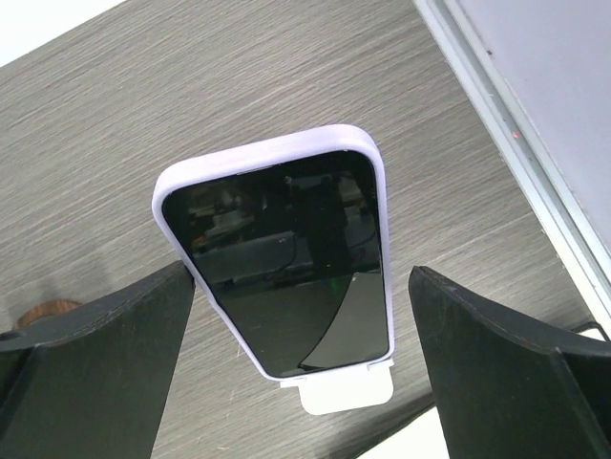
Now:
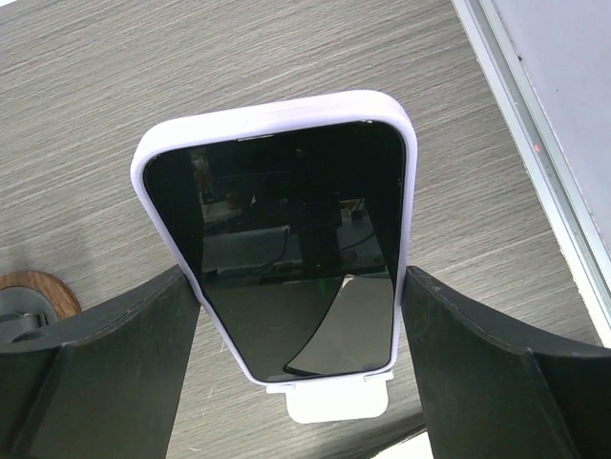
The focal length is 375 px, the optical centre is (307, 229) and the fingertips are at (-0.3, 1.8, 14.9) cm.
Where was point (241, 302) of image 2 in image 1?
[255, 306]
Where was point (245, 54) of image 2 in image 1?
[232, 81]
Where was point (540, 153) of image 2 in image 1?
[518, 139]
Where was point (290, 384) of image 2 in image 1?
[302, 378]
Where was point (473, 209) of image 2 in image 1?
[456, 200]
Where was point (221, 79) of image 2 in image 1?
[212, 106]
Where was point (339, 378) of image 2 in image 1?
[345, 368]
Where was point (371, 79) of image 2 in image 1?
[350, 90]
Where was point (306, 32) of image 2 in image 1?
[285, 54]
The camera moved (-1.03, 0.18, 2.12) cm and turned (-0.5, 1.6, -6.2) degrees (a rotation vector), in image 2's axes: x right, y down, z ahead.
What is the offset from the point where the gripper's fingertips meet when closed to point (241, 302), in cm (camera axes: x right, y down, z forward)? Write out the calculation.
In image 1: (255, 306)
Lens distortion: small
With the camera's turn undone = (255, 306) rotated by (0.5, -1.6, 6.2) degrees = (237, 296)
Shift in y = 296 − 302 = -6 px, too small to triangulate
Estimated depth ≈ 13.6 cm
Right of the camera = (x − centre x) × depth ÷ focal length = (241 − 307) × 13.6 ÷ 375 = -2.4 cm
Down from the camera = (y − centre y) × depth ÷ focal length = (302 − 229) × 13.6 ÷ 375 = 2.6 cm
From the fingertips = (right, down, depth) − fingertips = (-2.4, 2.6, 13.6) − (-0.3, 1.8, 14.9) = (-2.1, 0.8, -1.3) cm
Would closing now pinch that exact spot? maybe
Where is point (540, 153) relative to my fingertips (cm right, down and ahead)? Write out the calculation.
In image 1: (518, 139)
Lens distortion: small
With the camera's turn undone = (518, 139) rotated by (0.5, -1.6, 6.2) degrees = (513, 159)
Shift in x = 513 − 540 = -27 px
Pixels from centre = 513 − 307 = 206 px
Depth = (focal length × move right − pixels from centre × move ahead) ÷ shift = (375 × (-1.03) − 206 × 2.12) ÷ (-27) = (-386.25 − 436.72) ÷ (-27) = -822.97 ÷ (-27) = 30.5 cm
Right of the camera ≈ 19.3 cm
Down from the camera ≈ -6.2 cm
From the fingertips = (right, down, depth) − fingertips = (19.3, -6.2, 30.5) − (-0.3, 1.8, 14.9) = (19.6, -8.0, 15.6) cm
Would closing now pinch that exact spot? no
